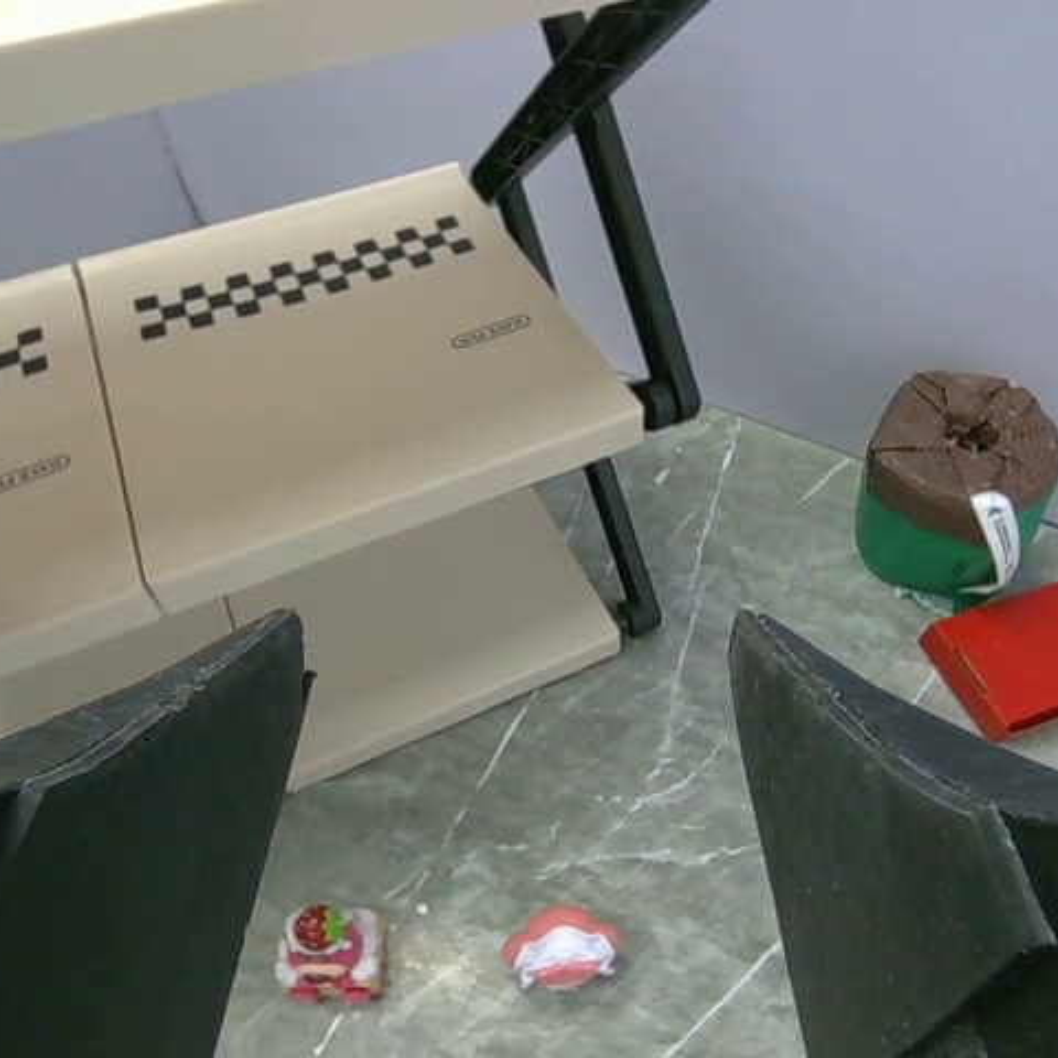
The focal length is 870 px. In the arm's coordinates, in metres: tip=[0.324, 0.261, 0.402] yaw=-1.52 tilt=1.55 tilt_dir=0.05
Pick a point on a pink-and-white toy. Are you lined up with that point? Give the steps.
Pink-and-white toy: at (563, 951)
Spot straight below the gripper: (560, 1025)
Offset right in the picture ≈ 0.002 m
Offset up in the picture ≈ 0.024 m
Picture right, in the arm's axes = (cos(yaw), sin(yaw)) = (cos(-1.52), sin(-1.52)) = (0.051, -0.999)
Picture up, in the arm's axes = (-sin(yaw), cos(yaw)) = (0.999, 0.051)
Move = offset right * picture right + offset up * picture up = 0.002 * (0.051, -0.999) + 0.024 * (0.999, 0.051) = (0.024, -0.001) m
New position = tip + move = (0.324, 0.261) + (0.024, -0.001) = (0.348, 0.260) m
Length of the move = sqrt(0.024^2 + (-0.001)^2) = 0.024 m
Lined up (within 0.02 m)? 0.024 >= 0.02, so no
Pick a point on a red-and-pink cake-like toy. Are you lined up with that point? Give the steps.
Red-and-pink cake-like toy: at (333, 951)
Spot straight below the gripper: (560, 1025)
Offset right in the picture ≈ -0.112 m
Offset up in the picture ≈ 0.024 m
Picture right, in the arm's axes = (cos(yaw), sin(yaw)) = (cos(-1.52), sin(-1.52)) = (0.051, -0.999)
Picture up, in the arm's axes = (-sin(yaw), cos(yaw)) = (0.999, 0.051)
Move = offset right * picture right + offset up * picture up = -0.112 * (0.051, -0.999) + 0.024 * (0.999, 0.051) = (0.018, 0.113) m
New position = tip + move = (0.324, 0.261) + (0.018, 0.113) = (0.342, 0.374) m
Length of the move = sqrt(0.018^2 + 0.113^2) = 0.114 m
Lined up (within 0.02 m)? 0.114 >= 0.02, so no
